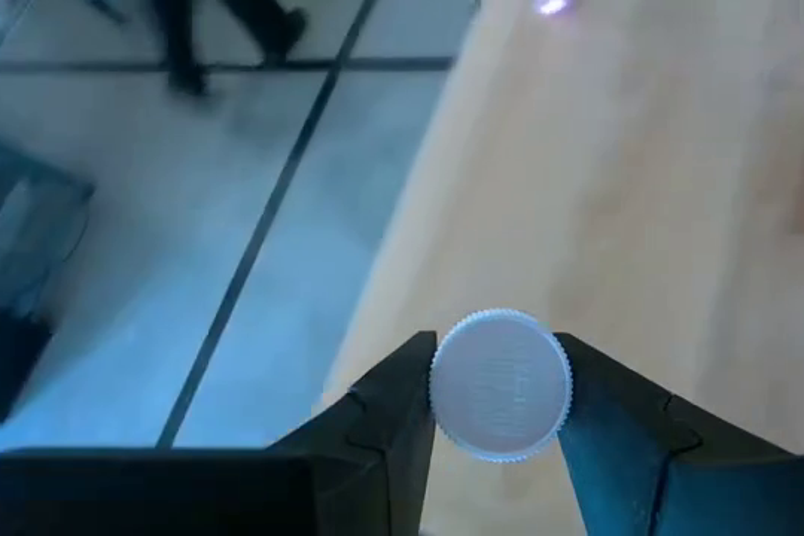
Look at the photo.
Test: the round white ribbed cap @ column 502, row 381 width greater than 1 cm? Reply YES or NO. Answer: YES
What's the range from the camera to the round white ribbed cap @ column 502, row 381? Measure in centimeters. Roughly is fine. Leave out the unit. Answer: 8
